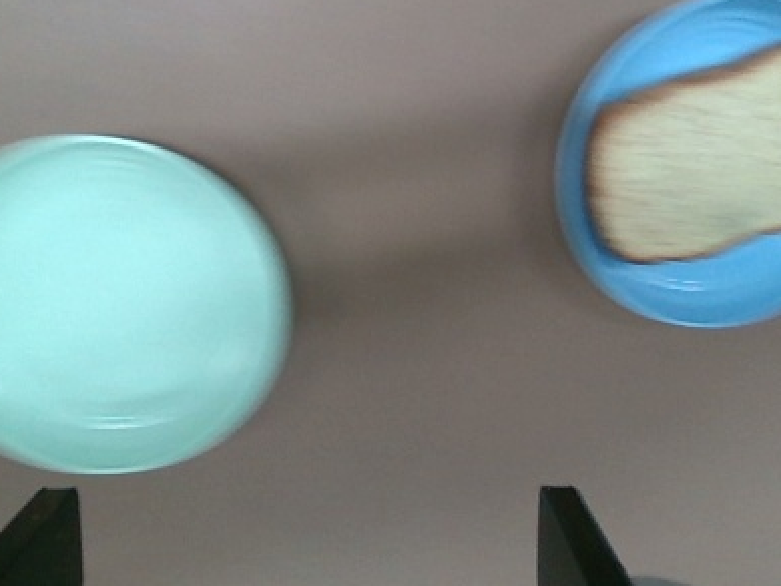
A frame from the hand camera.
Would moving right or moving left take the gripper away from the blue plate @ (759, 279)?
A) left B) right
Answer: A)
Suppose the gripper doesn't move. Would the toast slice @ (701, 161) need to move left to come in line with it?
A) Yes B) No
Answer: A)
